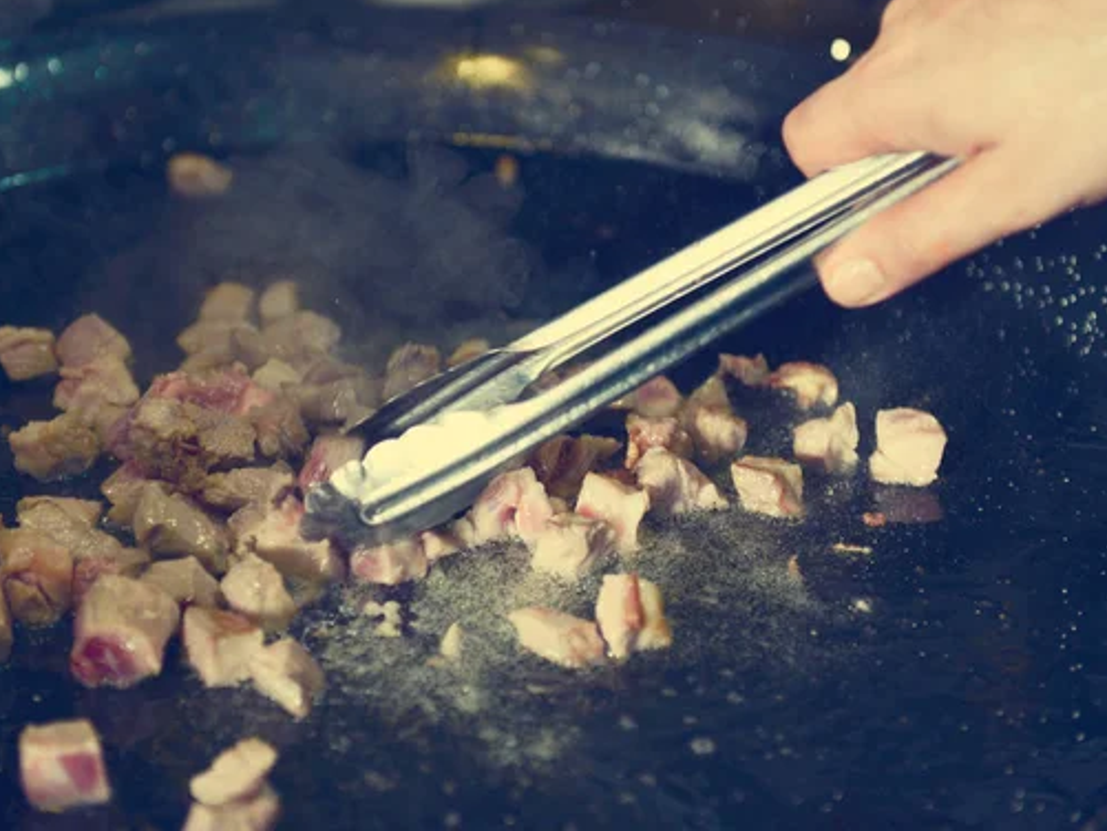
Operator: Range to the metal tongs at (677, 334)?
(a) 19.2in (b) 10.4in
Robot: a
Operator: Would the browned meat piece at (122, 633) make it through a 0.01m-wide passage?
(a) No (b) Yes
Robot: a
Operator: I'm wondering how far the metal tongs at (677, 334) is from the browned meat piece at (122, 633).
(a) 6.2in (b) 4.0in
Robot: a
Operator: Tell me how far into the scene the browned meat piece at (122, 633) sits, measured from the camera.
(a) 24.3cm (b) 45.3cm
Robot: b
